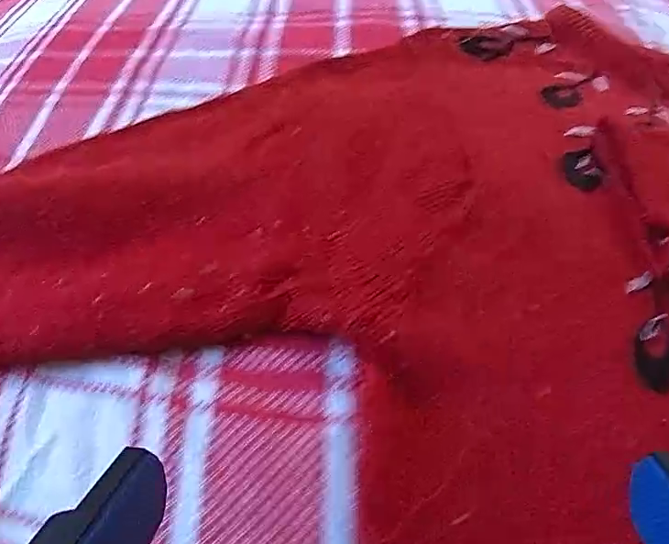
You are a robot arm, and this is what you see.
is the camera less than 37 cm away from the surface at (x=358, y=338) Yes.
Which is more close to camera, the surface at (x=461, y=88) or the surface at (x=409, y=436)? The surface at (x=409, y=436).
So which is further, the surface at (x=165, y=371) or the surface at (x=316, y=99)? The surface at (x=316, y=99).
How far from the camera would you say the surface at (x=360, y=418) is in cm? Approx. 15.4 cm.
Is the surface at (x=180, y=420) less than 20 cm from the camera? Yes.
